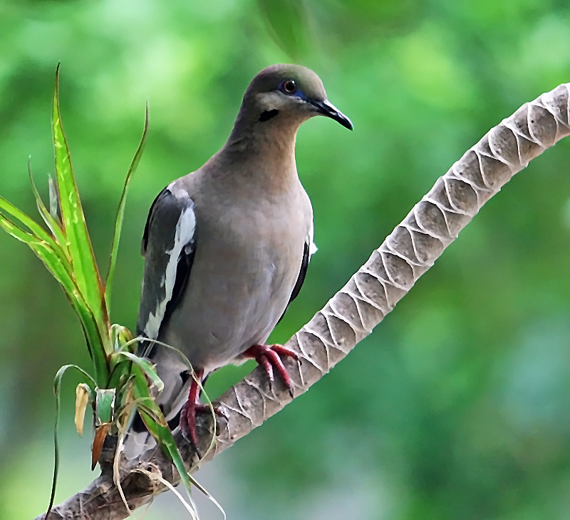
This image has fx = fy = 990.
> distance from camera to the bird seen at (231, 250)? (in millimetres)
About 617 millimeters
> Is distance camera to the green leaf seen at (78, 227) smaller than 1000 millimeters? Answer yes or no.
Yes
> Range to the point at (293, 319)? (in millimetres)
About 826 millimeters
> Please estimate how far the bird seen at (231, 250) lies from the green leaf seen at (78, 227). (in millimetres)
About 99 millimeters
> Please report the distance between the lens and the point at (224, 1). (in millimetres)
About 796 millimeters
> How far is the point at (224, 1) located from the point at (461, 132)? (in millimetres)
About 220 millimeters
> Checking: how far is the point at (461, 132) from my camera right now? (in millimetres)
About 812 millimeters
> Give the depth of the point at (367, 398) relative to the camera. (in millimetres)
About 825 millimeters
